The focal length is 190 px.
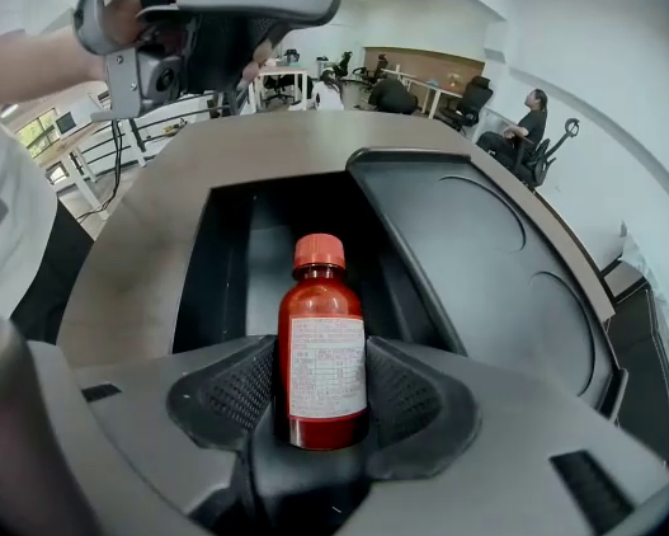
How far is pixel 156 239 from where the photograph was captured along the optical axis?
0.182 m

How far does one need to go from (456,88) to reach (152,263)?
474.9cm

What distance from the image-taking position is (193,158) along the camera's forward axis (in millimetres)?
275

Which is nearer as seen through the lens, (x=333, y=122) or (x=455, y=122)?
(x=333, y=122)

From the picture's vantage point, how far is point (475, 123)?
222.9cm

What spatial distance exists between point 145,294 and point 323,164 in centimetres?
29.7

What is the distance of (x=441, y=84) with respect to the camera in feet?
8.543

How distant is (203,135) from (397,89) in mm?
3466

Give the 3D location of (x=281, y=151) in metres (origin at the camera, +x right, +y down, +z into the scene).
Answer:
(-0.093, -0.204, 0.295)

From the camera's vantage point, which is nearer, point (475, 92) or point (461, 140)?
point (461, 140)

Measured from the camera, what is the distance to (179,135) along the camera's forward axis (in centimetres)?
33.6

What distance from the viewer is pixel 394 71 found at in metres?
3.421

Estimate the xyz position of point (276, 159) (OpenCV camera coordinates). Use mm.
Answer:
(-96, -179, 279)

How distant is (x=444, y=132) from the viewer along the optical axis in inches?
18.10

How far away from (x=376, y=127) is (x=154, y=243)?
1.654ft

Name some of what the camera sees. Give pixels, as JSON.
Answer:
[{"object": "small red bottle", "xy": [324, 352]}]

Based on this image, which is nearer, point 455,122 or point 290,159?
point 290,159

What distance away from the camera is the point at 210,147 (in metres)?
0.297
